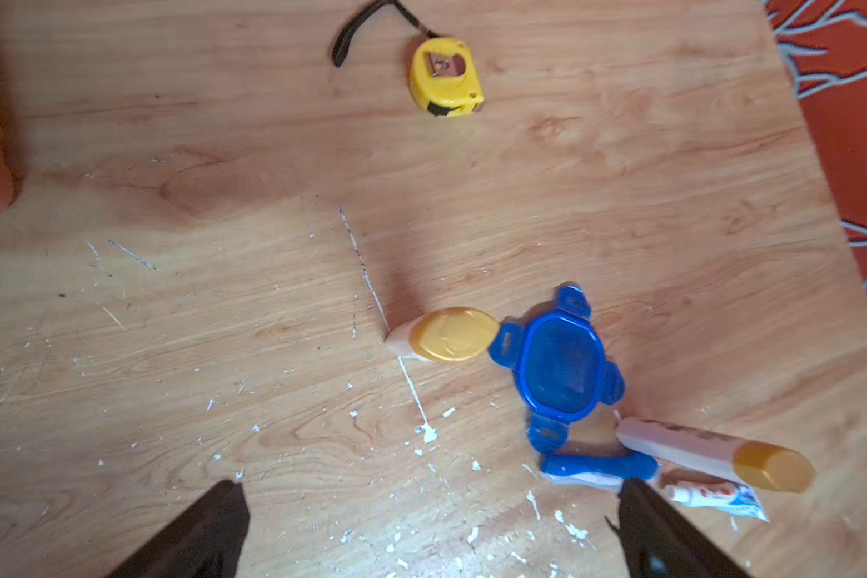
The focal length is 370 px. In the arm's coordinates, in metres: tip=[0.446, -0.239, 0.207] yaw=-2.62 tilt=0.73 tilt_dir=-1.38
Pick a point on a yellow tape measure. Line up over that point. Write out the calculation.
Yellow tape measure: at (445, 86)
Going straight down, the gripper lands at: (360, 416)
Offset right in the picture: about 0.057 m
Offset up in the picture: about 0.242 m
Picture right, in the arm's axes = (cos(yaw), sin(yaw)) = (cos(-2.62), sin(-2.62)) = (-0.867, -0.498)
Picture up, in the arm's axes = (-sin(yaw), cos(yaw)) = (0.498, -0.867)
Move = offset right * picture right + offset up * picture up = 0.057 * (-0.867, -0.498) + 0.242 * (0.498, -0.867) = (0.071, -0.238) m
Goal = tip + move = (0.446, -0.239) + (0.071, -0.238) = (0.517, -0.477) m
Length of the move = sqrt(0.071^2 + (-0.238)^2) = 0.248 m
Lined up to begin with (within 0.02 m)? 0.248 >= 0.02, so no
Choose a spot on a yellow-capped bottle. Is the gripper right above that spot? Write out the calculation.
Yellow-capped bottle: at (449, 334)
Going straight down, the gripper lands at: (360, 416)
Offset right in the picture: about 0.027 m
Offset up in the picture: about 0.045 m
Picture right, in the arm's axes = (cos(yaw), sin(yaw)) = (cos(-2.62), sin(-2.62)) = (-0.867, -0.498)
Picture up, in the arm's axes = (-sin(yaw), cos(yaw)) = (0.498, -0.867)
Move = offset right * picture right + offset up * picture up = 0.027 * (-0.867, -0.498) + 0.045 * (0.498, -0.867) = (-0.001, -0.052) m
Goal = tip + move = (0.446, -0.239) + (-0.001, -0.052) = (0.445, -0.291) m
Length of the move = sqrt((-0.001)^2 + (-0.052)^2) = 0.052 m
Lined up (within 0.02 m)? 0.052 >= 0.02, so no
